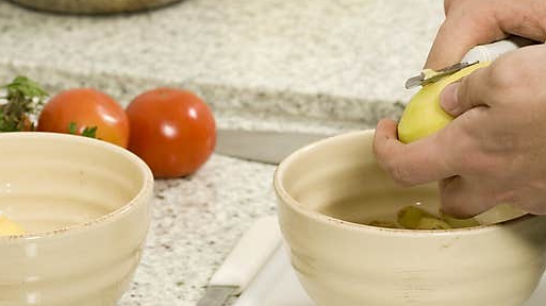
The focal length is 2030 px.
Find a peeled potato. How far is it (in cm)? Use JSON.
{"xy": [434, 120], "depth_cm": 108.7}
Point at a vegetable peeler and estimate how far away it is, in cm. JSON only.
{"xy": [469, 60], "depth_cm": 112.8}
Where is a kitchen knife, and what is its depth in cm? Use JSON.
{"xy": [230, 277], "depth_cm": 116.2}
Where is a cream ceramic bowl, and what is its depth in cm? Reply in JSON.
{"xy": [11, 270], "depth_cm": 103.1}
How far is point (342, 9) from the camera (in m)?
1.594
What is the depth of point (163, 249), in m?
1.219
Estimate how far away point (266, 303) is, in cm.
114.8
